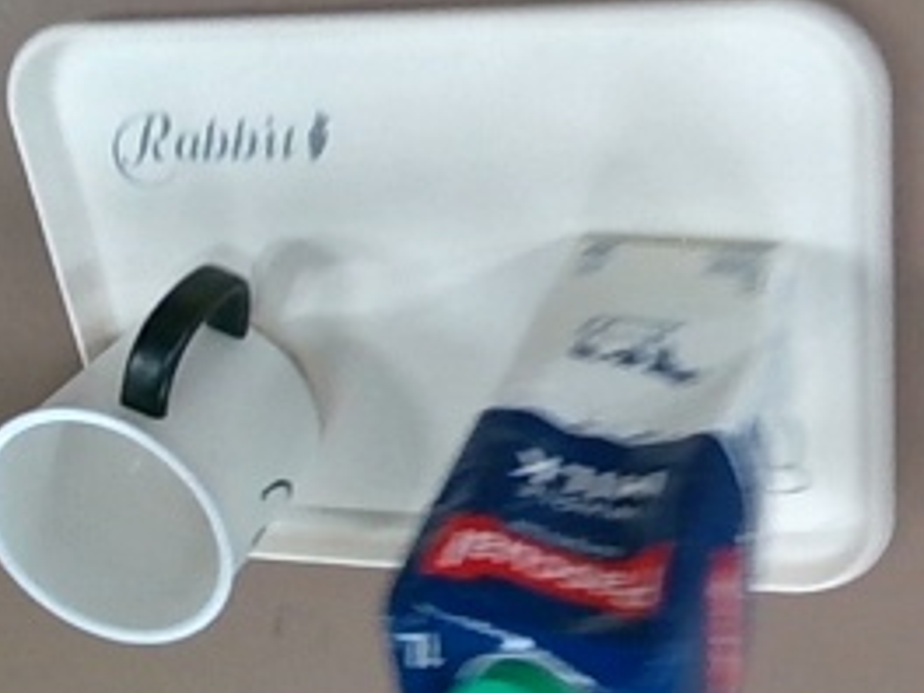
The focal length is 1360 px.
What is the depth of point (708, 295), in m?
0.423
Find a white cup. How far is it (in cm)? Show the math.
Position in the image: (127, 495)
Edge pixels: (26, 589), (294, 370)
Size in pixels = √((294 − 26)² + (589 − 370)²) = 346 px
True size ≈ 11.9 cm
Distance from the camera = focal length × true size / size in pixels = 1360 × 11.9 / 346 = 46.8 cm
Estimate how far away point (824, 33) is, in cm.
41.4
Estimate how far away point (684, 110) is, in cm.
43.7
